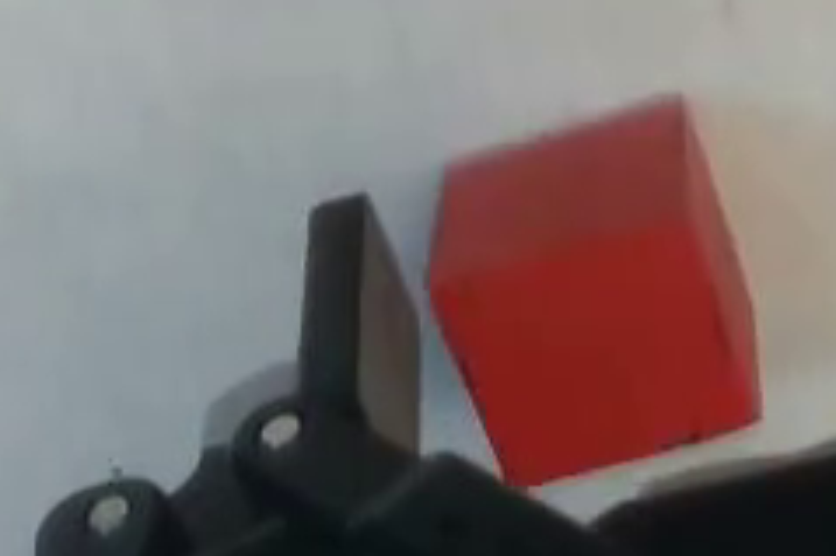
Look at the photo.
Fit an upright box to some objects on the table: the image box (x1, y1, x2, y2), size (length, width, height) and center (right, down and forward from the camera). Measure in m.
red cube: [430, 98, 759, 486], [0.051, 0.048, 0.051], [0.035, 0.000, 0.399] m

